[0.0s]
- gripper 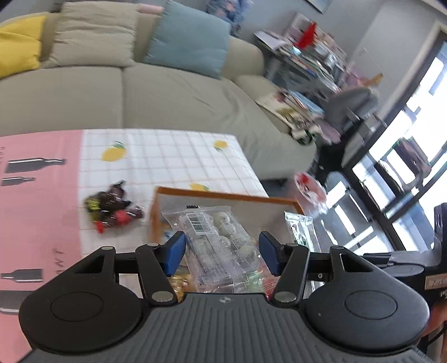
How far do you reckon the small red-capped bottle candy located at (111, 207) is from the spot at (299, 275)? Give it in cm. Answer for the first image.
about 35.6 centimetres
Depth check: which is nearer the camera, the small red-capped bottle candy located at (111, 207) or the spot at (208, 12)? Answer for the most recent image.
the small red-capped bottle candy located at (111, 207)
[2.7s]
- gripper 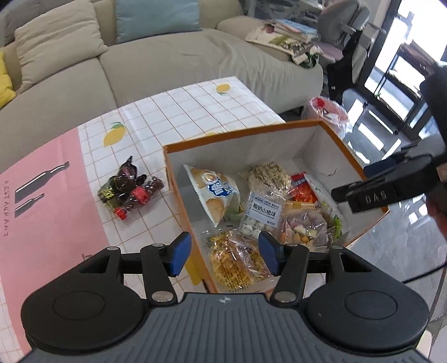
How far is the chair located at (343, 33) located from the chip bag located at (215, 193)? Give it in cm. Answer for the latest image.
about 130.7 centimetres
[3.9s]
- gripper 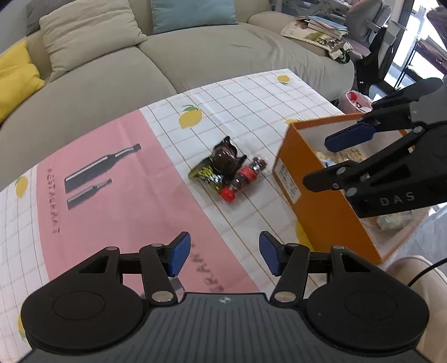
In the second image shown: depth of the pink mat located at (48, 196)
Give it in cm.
about 30.9 centimetres
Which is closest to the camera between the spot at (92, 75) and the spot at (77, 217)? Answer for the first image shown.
the spot at (77, 217)
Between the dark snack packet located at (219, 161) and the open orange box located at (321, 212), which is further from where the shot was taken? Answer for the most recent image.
the dark snack packet
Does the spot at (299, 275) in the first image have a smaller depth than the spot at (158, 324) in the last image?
no
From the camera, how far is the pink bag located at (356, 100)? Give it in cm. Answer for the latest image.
about 91.8 centimetres
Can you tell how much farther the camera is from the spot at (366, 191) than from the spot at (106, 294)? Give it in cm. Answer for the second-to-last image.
about 10.1 centimetres
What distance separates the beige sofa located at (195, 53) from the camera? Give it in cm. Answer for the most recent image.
about 60.7 centimetres
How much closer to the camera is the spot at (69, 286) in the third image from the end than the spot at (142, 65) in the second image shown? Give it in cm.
54.5 centimetres
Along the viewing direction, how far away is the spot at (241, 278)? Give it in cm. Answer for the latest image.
about 25.9 centimetres
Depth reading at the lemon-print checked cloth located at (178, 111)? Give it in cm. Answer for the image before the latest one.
about 47.9 centimetres
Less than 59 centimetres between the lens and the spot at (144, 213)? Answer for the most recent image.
yes
